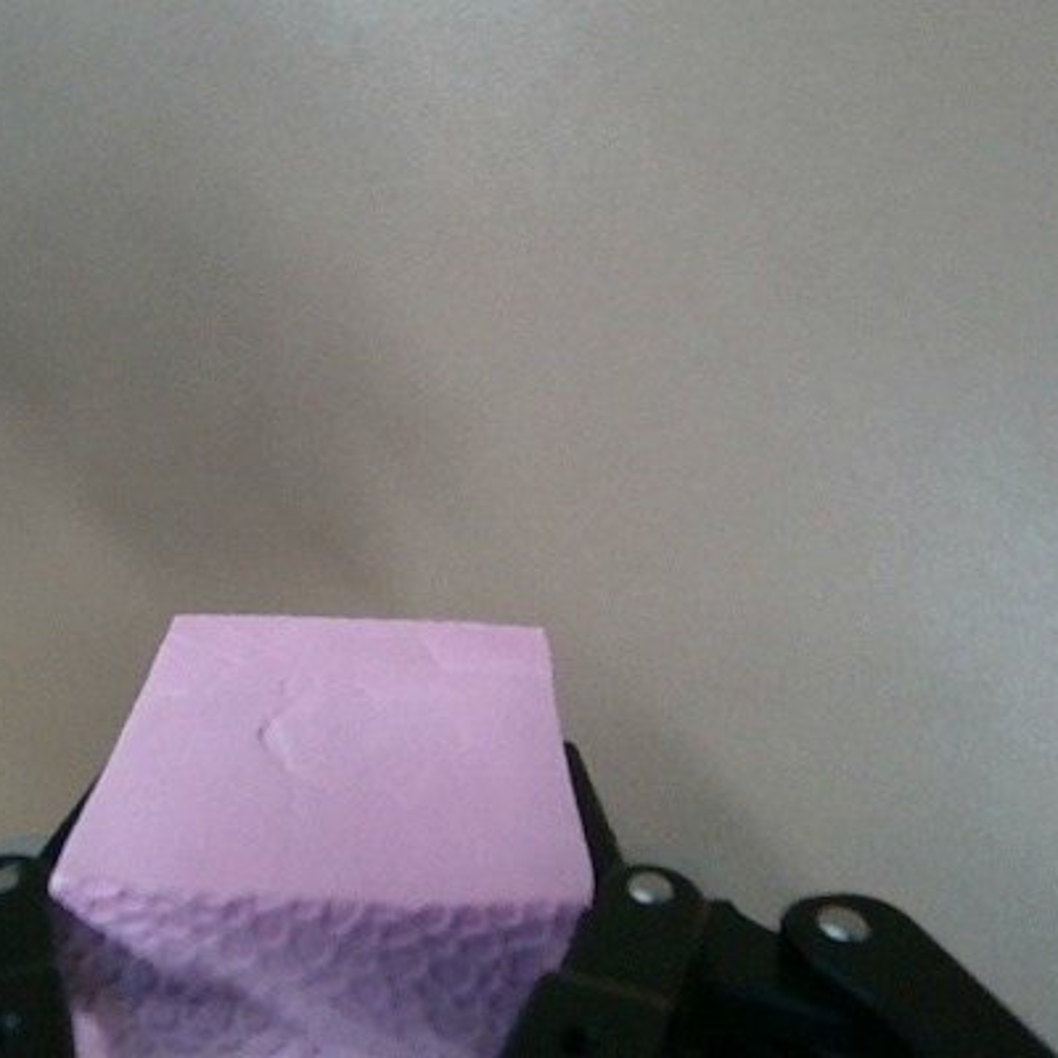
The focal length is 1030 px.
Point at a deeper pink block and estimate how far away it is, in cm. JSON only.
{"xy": [329, 858], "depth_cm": 11.5}
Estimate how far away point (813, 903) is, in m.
0.111
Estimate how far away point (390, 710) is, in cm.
14.6
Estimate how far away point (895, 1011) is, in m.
0.093
